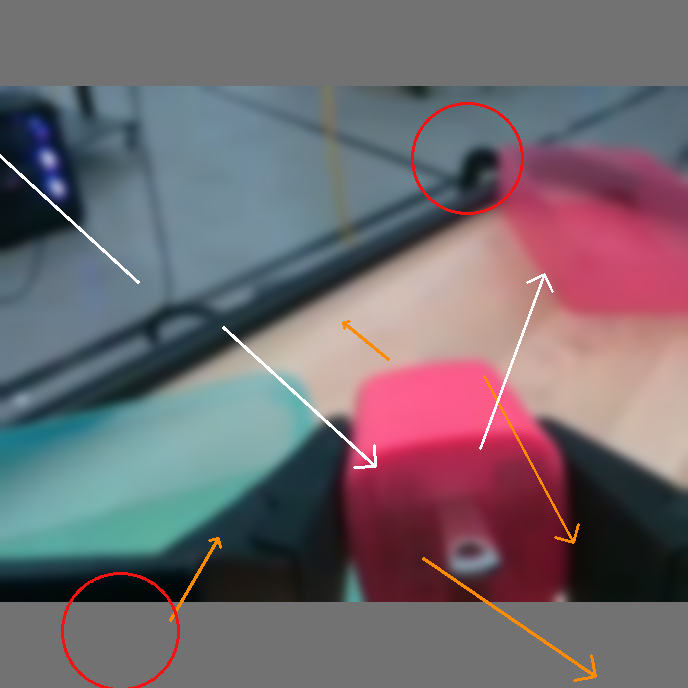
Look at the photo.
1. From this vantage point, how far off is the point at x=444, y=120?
3.57 metres.
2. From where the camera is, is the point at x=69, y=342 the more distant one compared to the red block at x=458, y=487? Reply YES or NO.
YES.
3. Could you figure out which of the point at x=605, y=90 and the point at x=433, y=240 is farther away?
The point at x=605, y=90.
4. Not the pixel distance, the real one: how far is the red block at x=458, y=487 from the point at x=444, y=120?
3.86 metres.
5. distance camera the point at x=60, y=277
2.01 metres.
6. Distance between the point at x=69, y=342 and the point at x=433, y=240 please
1.49 metres.
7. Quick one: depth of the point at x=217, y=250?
2.17 metres.
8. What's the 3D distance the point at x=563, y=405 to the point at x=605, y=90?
4.94 metres.
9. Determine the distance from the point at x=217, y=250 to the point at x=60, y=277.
0.55 metres.
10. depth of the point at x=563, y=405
0.38 metres.
